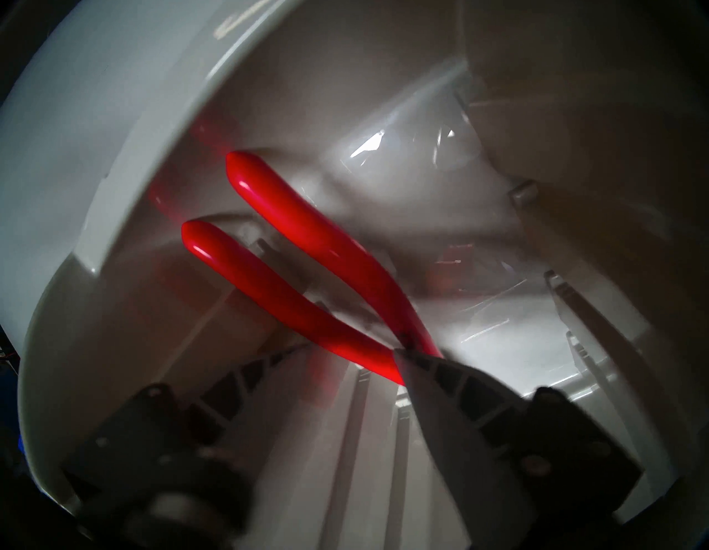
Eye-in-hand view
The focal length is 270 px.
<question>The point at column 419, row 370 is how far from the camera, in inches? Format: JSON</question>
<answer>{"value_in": 3.7}</answer>
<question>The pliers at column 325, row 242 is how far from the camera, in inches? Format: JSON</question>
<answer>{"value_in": 3.6}</answer>
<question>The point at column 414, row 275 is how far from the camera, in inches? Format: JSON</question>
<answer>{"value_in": 5.1}</answer>
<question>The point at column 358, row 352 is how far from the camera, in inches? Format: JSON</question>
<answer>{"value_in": 4.5}</answer>
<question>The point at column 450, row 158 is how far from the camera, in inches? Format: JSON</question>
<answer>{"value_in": 4.0}</answer>
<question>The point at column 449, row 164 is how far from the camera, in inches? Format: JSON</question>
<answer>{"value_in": 4.0}</answer>
